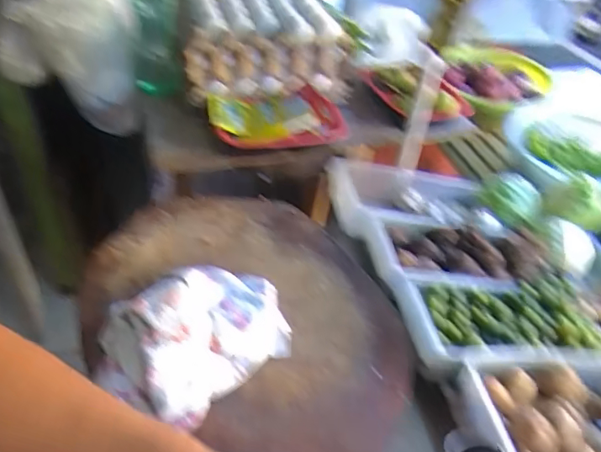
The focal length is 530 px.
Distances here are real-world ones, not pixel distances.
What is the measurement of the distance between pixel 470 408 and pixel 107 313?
0.448 meters

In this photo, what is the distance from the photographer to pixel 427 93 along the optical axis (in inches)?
36.22

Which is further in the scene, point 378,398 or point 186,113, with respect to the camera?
point 186,113

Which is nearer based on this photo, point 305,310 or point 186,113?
point 305,310

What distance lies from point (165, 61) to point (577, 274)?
797 millimetres

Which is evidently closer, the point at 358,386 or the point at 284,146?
the point at 358,386

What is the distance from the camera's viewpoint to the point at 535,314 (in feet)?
2.478

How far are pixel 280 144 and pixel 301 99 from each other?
0.108 meters

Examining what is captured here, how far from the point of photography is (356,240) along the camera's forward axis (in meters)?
0.875

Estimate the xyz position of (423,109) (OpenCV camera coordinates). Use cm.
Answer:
(21.5, -20.5, 94.3)

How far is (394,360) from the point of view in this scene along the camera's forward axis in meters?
0.673

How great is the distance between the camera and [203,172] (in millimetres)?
873

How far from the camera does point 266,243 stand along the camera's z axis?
80.4 cm

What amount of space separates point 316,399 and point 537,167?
0.681 meters

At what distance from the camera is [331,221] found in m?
0.954

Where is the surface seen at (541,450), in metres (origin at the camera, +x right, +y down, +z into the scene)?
(0.257, 0.240, 0.589)

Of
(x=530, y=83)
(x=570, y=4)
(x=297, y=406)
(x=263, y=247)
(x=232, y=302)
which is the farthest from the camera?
(x=570, y=4)

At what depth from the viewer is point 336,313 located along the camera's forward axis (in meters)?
0.724

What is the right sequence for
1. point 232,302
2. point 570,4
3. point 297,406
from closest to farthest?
1. point 297,406
2. point 232,302
3. point 570,4

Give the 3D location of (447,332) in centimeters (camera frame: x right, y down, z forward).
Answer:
(18.7, 13.5, 69.2)

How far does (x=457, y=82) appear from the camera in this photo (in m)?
1.208

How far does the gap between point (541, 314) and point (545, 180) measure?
39.2 centimetres

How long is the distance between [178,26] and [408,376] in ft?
2.356
